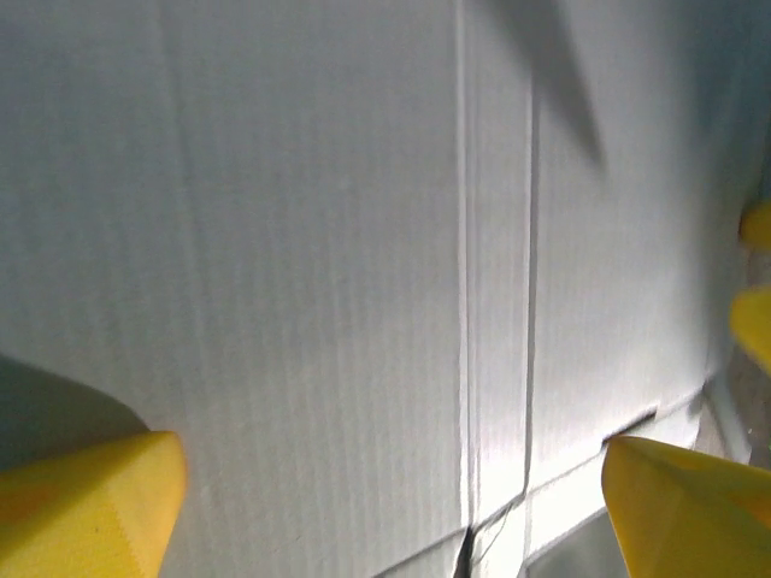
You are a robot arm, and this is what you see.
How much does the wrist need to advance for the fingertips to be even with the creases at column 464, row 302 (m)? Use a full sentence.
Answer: Ignoring sideways offset, the creases at column 464, row 302 is ahead of the fingertips along the approach axis by 0.052 m.
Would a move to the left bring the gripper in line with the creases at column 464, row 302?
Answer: No.
